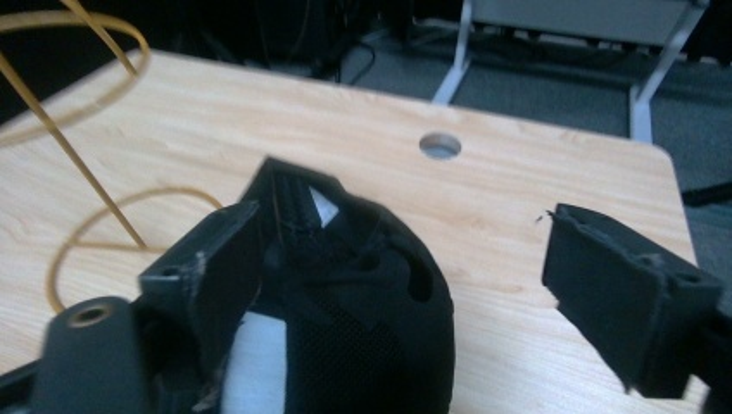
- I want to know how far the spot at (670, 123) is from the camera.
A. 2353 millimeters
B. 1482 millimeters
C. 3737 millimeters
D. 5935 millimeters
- B. 1482 millimeters
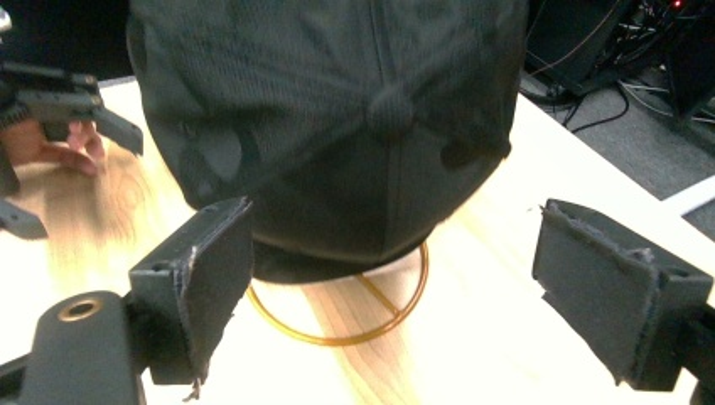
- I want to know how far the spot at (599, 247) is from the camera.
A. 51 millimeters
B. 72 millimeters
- B. 72 millimeters
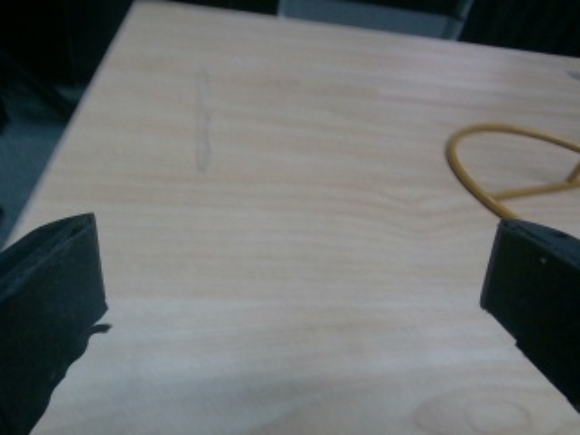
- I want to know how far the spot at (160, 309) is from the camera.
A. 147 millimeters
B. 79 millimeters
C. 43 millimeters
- A. 147 millimeters
